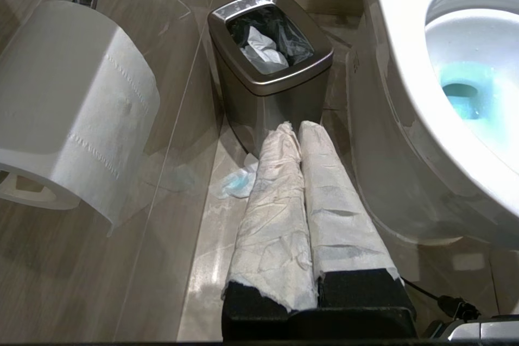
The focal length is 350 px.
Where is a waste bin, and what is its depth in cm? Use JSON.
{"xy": [273, 95], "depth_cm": 62.4}
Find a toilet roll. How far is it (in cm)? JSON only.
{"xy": [53, 125], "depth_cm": 18.3}
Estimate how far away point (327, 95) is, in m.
0.961
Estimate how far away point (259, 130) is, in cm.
72.8
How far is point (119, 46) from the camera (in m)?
0.216
